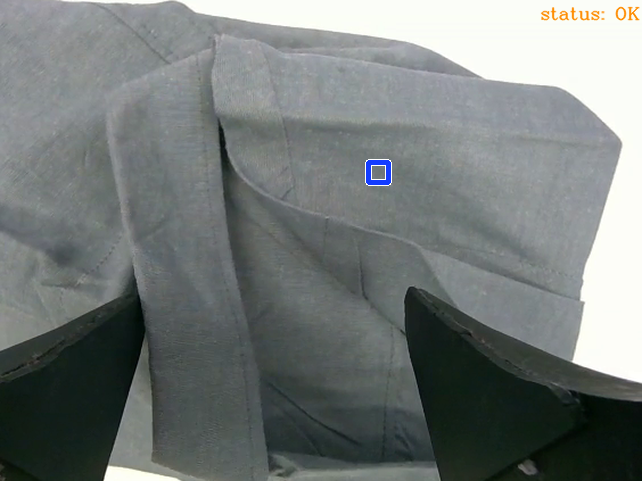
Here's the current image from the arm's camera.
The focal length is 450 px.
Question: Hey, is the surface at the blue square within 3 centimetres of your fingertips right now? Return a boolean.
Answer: false

